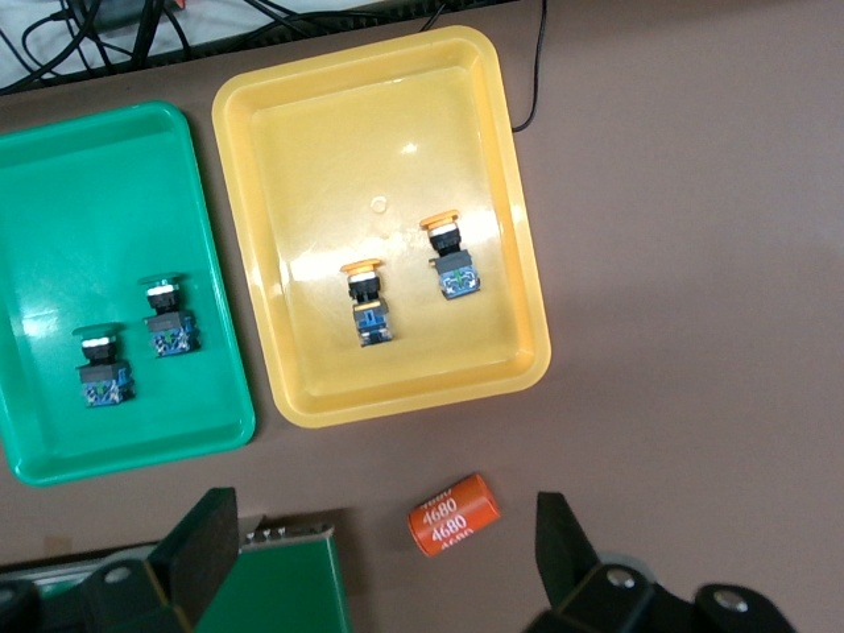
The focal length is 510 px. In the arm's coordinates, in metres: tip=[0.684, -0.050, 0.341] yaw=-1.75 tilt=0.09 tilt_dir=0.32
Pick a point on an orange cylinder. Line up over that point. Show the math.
Orange cylinder: at (464, 508)
Where the gripper would land: (425, 365)
Error right in the picture ≈ 0.035 m
Error up in the picture ≈ -0.132 m
Picture right, in the arm's axes = (cos(yaw), sin(yaw)) = (cos(-1.75), sin(-1.75)) = (-0.178, -0.984)
Picture up, in the arm's axes = (-sin(yaw), cos(yaw)) = (0.984, -0.178)
Move = error right × picture right + error up × picture up = 0.035 × (-0.178, -0.984) + (-0.132) × (0.984, -0.178) = (-0.136, -0.011) m
Target = tip + move = (0.684, -0.050) + (-0.136, -0.011) = (0.548, -0.061) m
Distance to move = √((-0.136)² + (-0.011)²) = 0.136 m
Lined up before the move (within 0.02 m)? 0.136 ≥ 0.02, so no
